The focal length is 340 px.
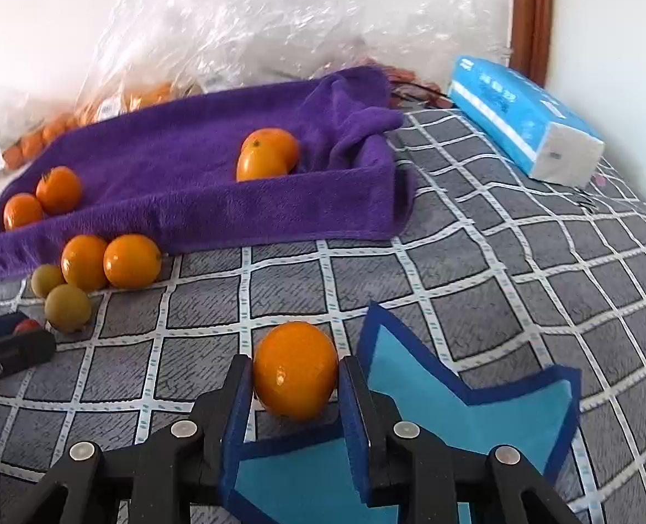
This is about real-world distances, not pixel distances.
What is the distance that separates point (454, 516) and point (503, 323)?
0.110m

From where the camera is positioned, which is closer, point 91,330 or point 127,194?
point 91,330

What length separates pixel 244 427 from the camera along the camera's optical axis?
0.292ft

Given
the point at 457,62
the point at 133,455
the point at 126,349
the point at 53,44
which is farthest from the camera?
the point at 53,44

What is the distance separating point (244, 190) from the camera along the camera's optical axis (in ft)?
0.571

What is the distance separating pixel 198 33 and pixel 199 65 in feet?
0.225

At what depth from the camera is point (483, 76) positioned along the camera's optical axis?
0.263 m

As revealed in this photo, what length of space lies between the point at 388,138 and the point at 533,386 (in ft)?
0.772

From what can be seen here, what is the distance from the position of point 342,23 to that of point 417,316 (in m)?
0.314

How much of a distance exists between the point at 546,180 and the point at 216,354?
276 mm

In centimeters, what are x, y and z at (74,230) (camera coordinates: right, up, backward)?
(-15.2, 2.2, -16.9)

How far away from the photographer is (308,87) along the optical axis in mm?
321

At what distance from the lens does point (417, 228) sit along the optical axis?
196 mm

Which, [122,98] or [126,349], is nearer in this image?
[126,349]

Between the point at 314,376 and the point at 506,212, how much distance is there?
0.549 ft

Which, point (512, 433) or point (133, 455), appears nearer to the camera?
point (133, 455)

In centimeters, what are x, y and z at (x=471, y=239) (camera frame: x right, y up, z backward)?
(8.1, 1.3, -17.5)

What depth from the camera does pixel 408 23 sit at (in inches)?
14.72

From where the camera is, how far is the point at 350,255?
0.182m

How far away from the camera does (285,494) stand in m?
0.095

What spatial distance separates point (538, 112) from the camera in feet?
0.679

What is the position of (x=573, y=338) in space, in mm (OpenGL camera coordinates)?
(124, -35, -131)

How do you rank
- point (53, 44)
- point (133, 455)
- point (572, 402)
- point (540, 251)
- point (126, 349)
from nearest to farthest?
point (133, 455)
point (572, 402)
point (126, 349)
point (540, 251)
point (53, 44)
